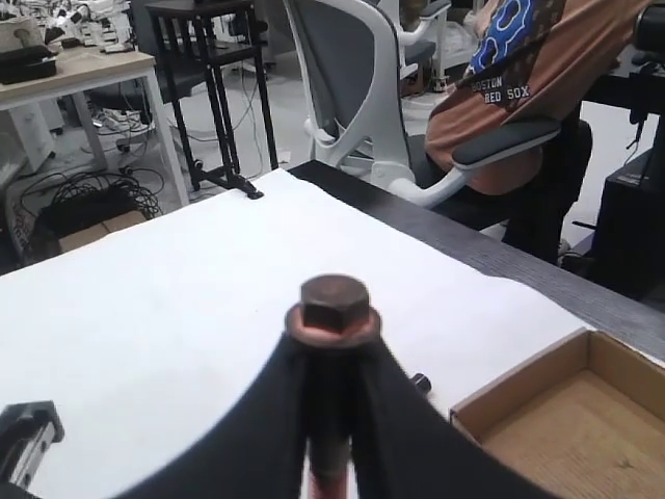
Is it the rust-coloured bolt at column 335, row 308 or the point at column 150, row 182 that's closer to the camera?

the rust-coloured bolt at column 335, row 308

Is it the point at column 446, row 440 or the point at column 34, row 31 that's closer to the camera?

the point at column 446, row 440

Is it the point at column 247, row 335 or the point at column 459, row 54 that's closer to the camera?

the point at column 247, row 335

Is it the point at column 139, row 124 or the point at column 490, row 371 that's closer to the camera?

the point at column 490, row 371

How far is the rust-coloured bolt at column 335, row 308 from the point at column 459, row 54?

roughly 359.5 centimeters

